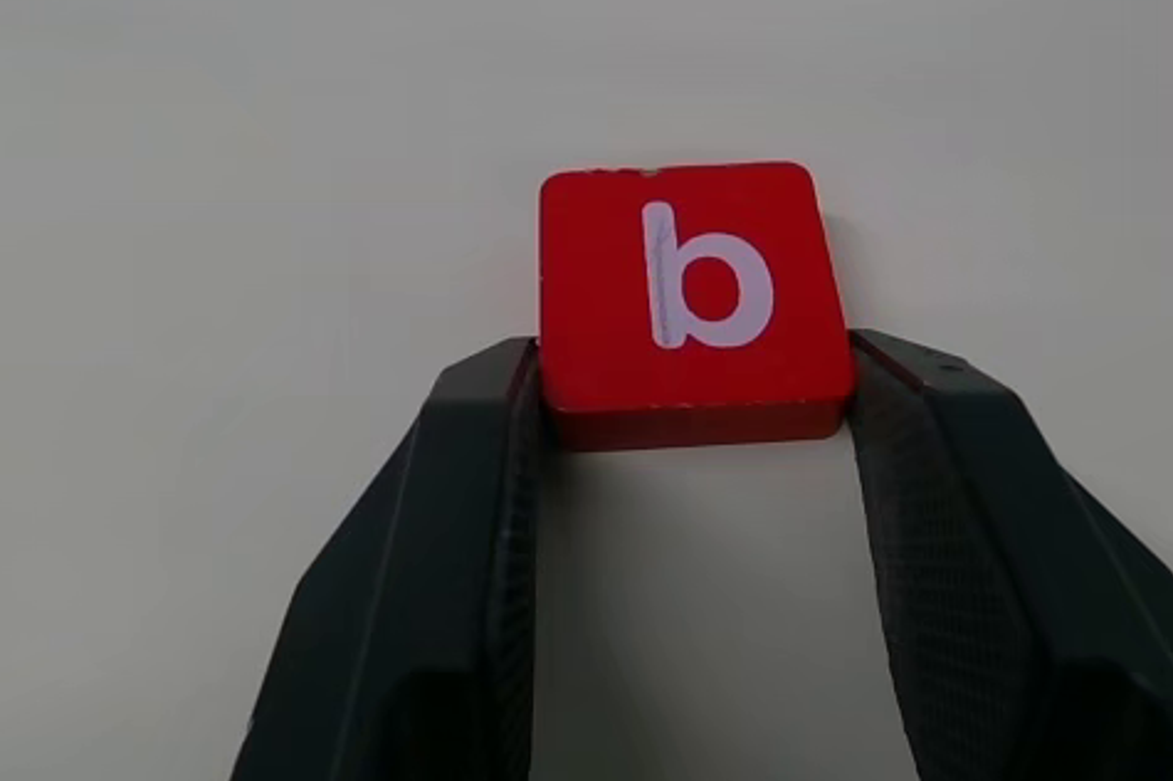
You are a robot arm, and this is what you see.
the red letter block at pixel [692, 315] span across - 3.0 cm
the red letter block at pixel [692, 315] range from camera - 9.7 cm
